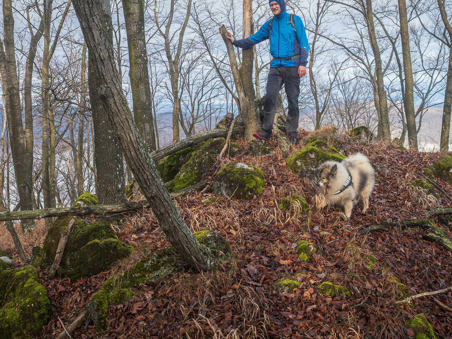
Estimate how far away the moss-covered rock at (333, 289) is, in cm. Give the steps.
Opposite edges: (317, 285), (351, 295)
Real span ≈ 39.0 cm
Apparent span = √((351 − 317)² + (295 − 285)²) = 35 px
Focal length ≈ 290 px
Distance from the camera = focal length × real span ÷ apparent span = 290 × 39.0 ÷ 35 = 323.1 cm
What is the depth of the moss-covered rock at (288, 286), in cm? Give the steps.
Opposite edges: (276, 283), (299, 286)
Real span ≈ 26.4 cm
Apparent span = √((299 − 276)² + (286 − 283)²) = 23 px
Distance from the camera = focal length × real span ÷ apparent span = 290 × 26.4 ÷ 23 = 332.9 cm
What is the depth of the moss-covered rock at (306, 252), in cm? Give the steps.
Opposite edges: (295, 249), (316, 249)
Real span ≈ 28.6 cm
Apparent span = 316 − 295 = 21 px
Distance from the camera = focal length × real span ÷ apparent span = 290 × 28.6 ÷ 21 = 395.0 cm
